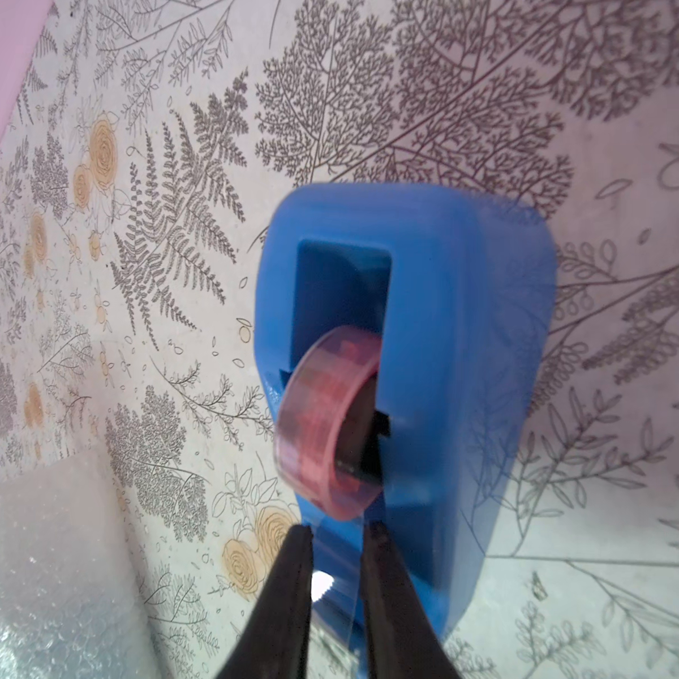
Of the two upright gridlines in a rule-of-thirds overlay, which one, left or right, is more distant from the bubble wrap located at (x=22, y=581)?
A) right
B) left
A)
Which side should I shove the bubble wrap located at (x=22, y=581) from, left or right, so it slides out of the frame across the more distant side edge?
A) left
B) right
A)
